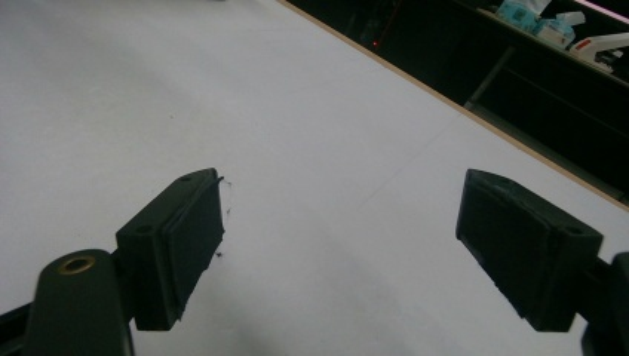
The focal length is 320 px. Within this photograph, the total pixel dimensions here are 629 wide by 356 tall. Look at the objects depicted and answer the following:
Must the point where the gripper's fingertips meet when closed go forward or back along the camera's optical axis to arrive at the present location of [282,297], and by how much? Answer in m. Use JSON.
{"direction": "forward", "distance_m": 0.033}

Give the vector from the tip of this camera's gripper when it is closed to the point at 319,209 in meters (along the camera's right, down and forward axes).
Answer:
(-0.005, 0.010, 0.082)

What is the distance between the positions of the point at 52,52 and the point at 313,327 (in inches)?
9.64

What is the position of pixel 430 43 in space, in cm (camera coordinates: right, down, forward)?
(57.0, -65.5, 155.1)

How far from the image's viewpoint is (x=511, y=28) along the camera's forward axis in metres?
0.93

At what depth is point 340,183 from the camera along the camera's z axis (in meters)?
0.22

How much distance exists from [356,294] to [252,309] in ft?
0.17

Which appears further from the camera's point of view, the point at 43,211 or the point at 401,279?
the point at 401,279

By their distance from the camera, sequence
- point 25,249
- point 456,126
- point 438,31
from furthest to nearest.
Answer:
point 438,31 > point 456,126 > point 25,249

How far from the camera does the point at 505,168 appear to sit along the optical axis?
33.4cm

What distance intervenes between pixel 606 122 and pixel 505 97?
388mm

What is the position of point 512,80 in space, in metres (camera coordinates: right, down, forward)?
(0.876, -0.432, 1.405)

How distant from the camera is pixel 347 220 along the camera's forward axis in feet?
0.64

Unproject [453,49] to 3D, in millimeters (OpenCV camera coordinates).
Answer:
(634, -585, 1450)

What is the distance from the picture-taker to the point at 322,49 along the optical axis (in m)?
0.41

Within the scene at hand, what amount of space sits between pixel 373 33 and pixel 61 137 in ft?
6.36

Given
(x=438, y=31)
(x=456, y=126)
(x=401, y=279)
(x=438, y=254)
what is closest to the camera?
(x=401, y=279)

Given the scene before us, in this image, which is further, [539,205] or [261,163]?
[261,163]

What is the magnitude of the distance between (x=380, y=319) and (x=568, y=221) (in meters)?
0.10

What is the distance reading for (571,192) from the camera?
0.35 m

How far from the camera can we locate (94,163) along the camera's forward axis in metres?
0.16

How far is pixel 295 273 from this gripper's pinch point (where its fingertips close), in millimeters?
61

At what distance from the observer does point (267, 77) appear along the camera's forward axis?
300 mm

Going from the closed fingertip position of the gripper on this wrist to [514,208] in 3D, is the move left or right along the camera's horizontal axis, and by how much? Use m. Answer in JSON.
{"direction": "right", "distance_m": 0.041}

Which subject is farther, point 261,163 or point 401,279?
point 261,163

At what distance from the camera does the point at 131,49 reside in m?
0.25

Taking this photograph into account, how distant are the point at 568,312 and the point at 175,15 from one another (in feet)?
1.26
